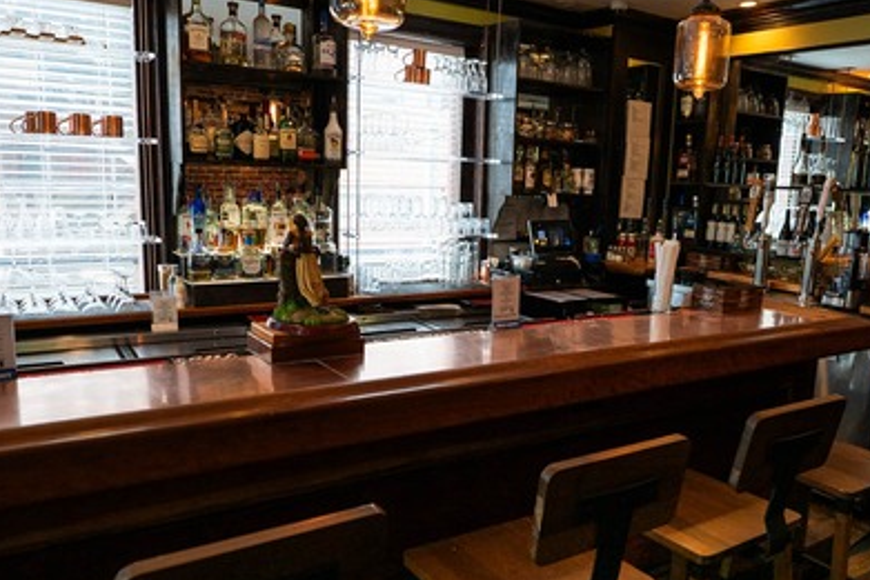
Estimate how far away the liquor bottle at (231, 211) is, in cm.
405.5
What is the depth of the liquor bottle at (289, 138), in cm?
400.4
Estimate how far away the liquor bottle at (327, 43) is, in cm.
403.9
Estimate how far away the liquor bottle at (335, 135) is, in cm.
416.4
